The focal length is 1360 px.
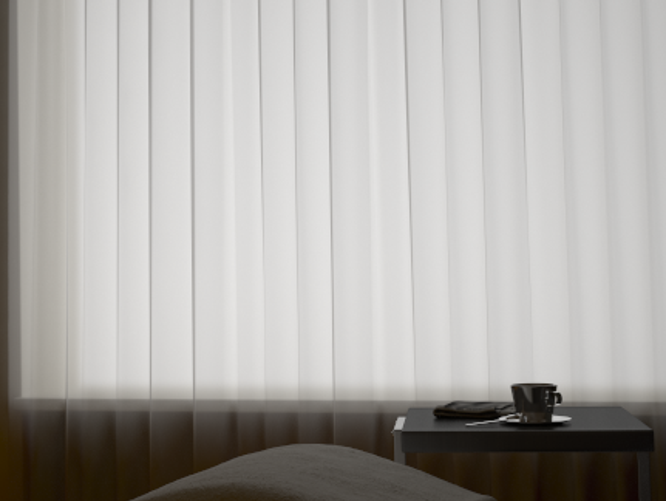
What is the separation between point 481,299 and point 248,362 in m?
0.71

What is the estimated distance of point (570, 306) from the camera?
3811 mm

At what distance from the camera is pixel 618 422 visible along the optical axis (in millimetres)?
2909

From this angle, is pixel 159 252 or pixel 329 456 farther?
pixel 159 252

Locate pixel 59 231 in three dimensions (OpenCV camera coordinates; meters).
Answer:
(-0.86, -0.06, 4.23)

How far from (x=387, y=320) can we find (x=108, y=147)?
1019 mm

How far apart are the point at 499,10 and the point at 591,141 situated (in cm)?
45

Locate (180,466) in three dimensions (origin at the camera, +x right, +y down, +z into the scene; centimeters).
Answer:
(-46, 65, 411)

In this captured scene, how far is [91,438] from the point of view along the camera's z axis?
13.6ft

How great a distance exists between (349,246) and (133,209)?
0.69 meters

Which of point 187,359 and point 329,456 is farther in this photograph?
point 187,359

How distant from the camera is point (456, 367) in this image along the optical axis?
12.7 feet

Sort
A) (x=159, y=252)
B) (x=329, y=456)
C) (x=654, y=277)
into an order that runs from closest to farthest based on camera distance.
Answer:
(x=329, y=456) < (x=654, y=277) < (x=159, y=252)

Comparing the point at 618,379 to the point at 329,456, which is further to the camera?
the point at 618,379

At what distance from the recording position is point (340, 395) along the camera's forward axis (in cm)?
396

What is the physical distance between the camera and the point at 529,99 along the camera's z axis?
389 centimetres

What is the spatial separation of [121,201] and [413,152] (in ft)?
2.97

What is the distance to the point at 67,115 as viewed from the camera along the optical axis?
4.20 m

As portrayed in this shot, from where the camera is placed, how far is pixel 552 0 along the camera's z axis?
12.7 ft

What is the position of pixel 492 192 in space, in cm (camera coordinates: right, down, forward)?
(44, -16, 387)

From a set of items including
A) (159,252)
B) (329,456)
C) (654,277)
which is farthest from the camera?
(159,252)

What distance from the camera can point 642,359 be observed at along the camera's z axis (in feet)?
12.5

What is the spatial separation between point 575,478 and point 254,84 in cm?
146
